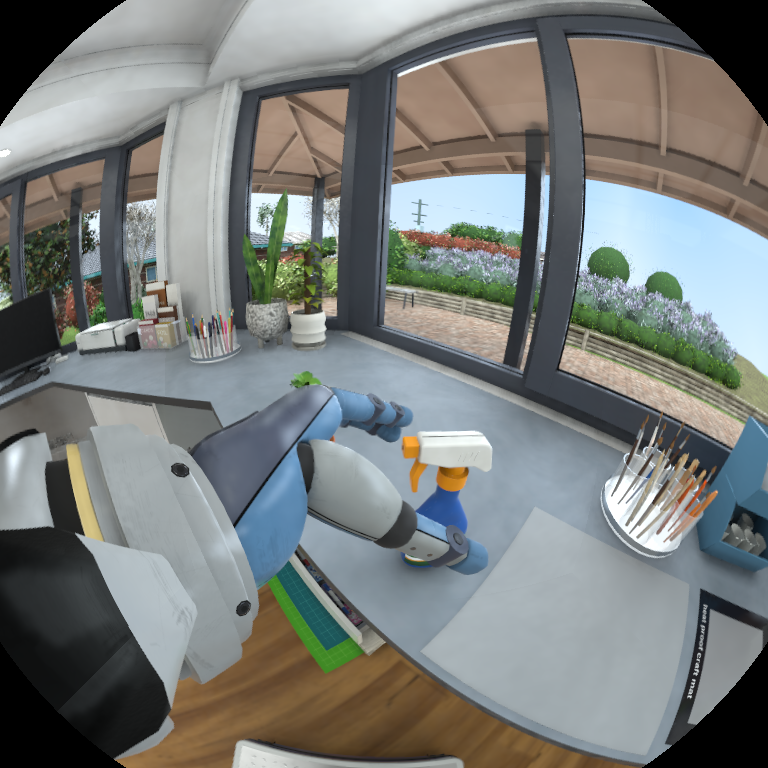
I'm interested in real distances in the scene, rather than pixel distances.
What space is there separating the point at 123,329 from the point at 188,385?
2.796 feet

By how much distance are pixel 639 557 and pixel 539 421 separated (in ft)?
1.544

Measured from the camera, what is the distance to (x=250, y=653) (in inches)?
22.47

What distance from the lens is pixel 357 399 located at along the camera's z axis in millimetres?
139

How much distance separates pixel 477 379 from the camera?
93.7 centimetres

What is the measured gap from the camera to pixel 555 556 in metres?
0.328

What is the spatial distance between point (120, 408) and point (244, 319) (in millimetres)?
813

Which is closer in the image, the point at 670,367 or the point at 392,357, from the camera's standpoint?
the point at 392,357

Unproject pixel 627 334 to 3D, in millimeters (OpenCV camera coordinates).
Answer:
(5143, -1046, 4244)

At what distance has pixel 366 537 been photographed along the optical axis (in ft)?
0.267

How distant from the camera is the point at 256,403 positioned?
28.21 inches

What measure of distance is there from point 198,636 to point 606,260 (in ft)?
88.605

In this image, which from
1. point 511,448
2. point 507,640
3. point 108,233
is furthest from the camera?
point 108,233

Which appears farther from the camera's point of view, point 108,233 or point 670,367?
point 670,367

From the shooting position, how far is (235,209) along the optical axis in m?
1.104

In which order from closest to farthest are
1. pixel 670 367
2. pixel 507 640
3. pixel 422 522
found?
pixel 422 522
pixel 507 640
pixel 670 367

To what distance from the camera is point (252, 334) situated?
3.534ft

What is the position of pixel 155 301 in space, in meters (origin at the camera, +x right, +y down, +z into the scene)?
(-1.190, -0.430, 1.065)

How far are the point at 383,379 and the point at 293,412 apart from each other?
81.0cm

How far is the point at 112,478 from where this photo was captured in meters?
0.028

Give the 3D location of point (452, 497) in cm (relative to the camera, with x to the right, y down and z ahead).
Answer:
(7.5, 12.4, 28.1)

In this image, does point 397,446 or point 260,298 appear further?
point 260,298

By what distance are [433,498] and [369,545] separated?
15.3 centimetres
